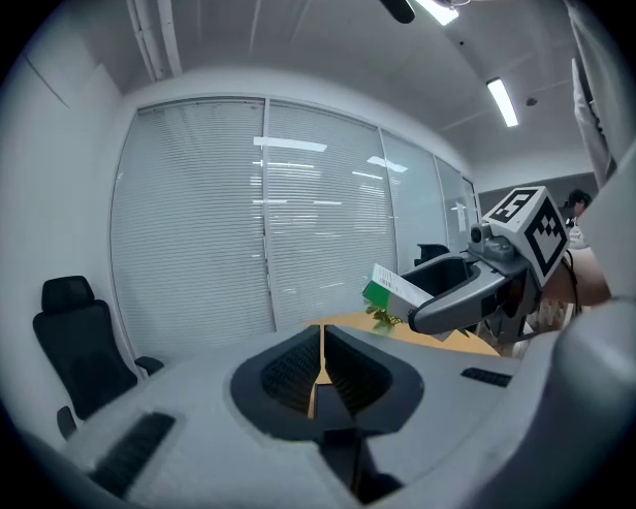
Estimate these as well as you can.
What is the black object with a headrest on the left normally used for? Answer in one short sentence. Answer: It is normally used for sitting on, such as at a desk.
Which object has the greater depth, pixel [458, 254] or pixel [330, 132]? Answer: Pixel [330, 132].
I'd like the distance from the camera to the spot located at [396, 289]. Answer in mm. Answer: 142 mm.
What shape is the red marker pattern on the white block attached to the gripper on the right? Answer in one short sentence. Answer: The marker pattern is black rather than red, and it is made of square shapes.
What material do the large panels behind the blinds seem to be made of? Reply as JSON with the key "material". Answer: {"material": "glass"}
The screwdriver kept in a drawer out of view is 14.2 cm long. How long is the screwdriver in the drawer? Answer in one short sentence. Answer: The screwdriver is 14.2 cm long.
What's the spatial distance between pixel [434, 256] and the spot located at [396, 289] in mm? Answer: 1246 mm.
